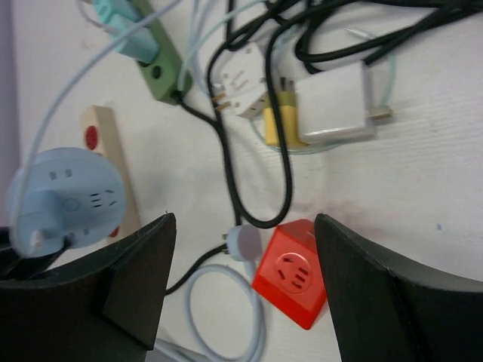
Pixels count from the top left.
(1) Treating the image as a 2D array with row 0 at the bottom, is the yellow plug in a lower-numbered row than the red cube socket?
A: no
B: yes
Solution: A: no
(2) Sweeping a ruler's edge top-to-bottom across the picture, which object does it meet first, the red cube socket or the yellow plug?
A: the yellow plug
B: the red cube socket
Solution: A: the yellow plug
